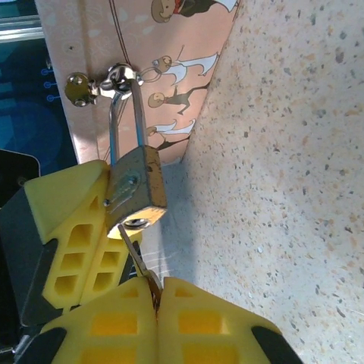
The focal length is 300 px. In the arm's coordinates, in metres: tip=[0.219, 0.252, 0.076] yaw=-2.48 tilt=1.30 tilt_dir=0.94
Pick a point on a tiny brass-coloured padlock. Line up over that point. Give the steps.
Tiny brass-coloured padlock: at (141, 187)
Spot straight below the gripper: (338, 244)
Error right in the image ≈ -0.030 m
Error up in the image ≈ 0.018 m
Image right, in the arm's axes = (cos(yaw), sin(yaw)) = (cos(-2.48), sin(-2.48)) = (-0.789, -0.614)
Image up, in the arm's axes = (-sin(yaw), cos(yaw)) = (0.614, -0.789)
Move = error right × image right + error up × image up = -0.030 × (-0.789, -0.614) + 0.018 × (0.614, -0.789) = (0.035, 0.004) m
Goal = tip + move = (0.219, 0.252) + (0.035, 0.004) = (0.254, 0.256) m
Distance to move = √(0.035² + 0.004²) = 0.035 m
Already lined up (within 0.02 m)? 0.035 ≥ 0.02, so no
